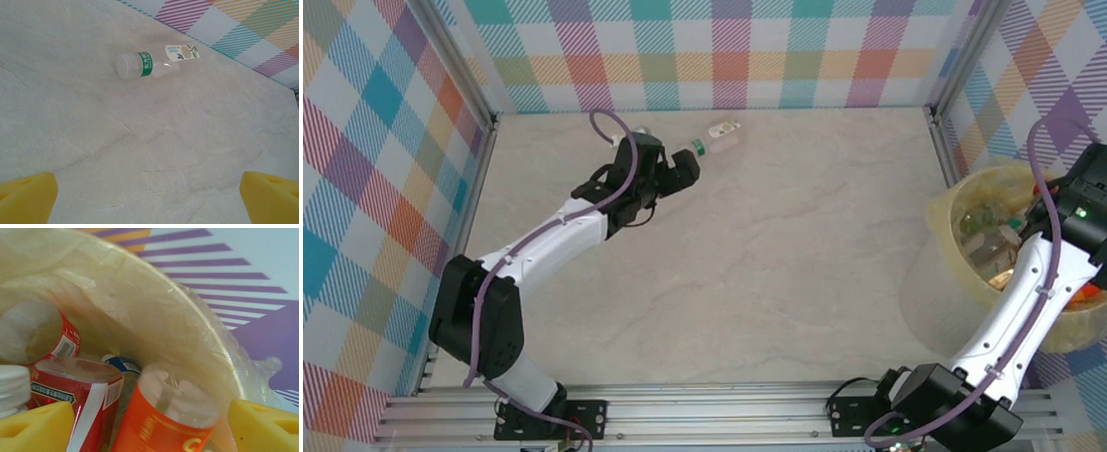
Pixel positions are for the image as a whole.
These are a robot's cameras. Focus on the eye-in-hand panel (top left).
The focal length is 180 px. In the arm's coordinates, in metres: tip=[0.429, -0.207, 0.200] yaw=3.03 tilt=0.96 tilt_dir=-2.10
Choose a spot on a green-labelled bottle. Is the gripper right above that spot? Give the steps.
Green-labelled bottle: pixel (146, 64)
Spot straight below the gripper: (79, 186)
Gap right in the picture ~ 0.069 m
Gap up in the picture ~ 0.178 m
Picture right, in the arm's axes = (cos(yaw), sin(yaw)) = (cos(3.03), sin(3.03)) = (-0.994, 0.111)
Picture up, in the arm's axes = (-sin(yaw), cos(yaw)) = (-0.111, -0.994)
Move = gap right * picture right + gap up * picture up = 0.069 * (-0.994, 0.111) + 0.178 * (-0.111, -0.994) = (-0.088, -0.169) m
Goal = tip + move = (0.429, -0.207) + (-0.088, -0.169) = (0.341, -0.376) m
Length of the move = sqrt((-0.088)**2 + (-0.169)**2) = 0.191 m
Lined up (within 0.02 m)? 0.191 >= 0.02, so no
